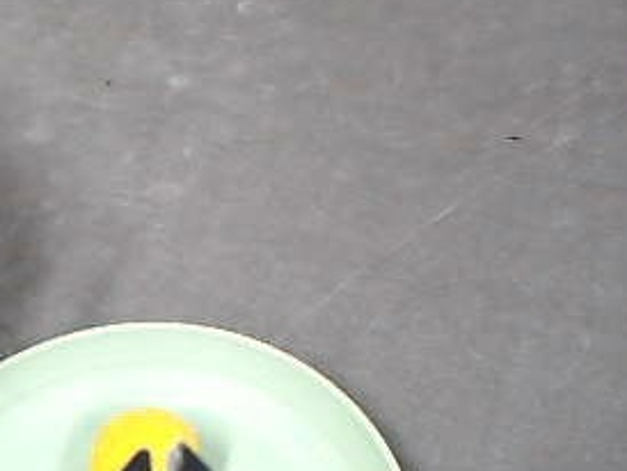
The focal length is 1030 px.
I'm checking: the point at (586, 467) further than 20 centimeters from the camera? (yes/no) Yes.
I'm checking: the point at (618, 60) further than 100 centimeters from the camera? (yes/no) No.
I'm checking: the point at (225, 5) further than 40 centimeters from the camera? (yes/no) Yes.
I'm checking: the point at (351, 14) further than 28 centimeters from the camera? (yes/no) Yes.
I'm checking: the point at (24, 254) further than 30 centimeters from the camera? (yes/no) Yes.
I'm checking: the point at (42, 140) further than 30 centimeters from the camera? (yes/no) Yes.
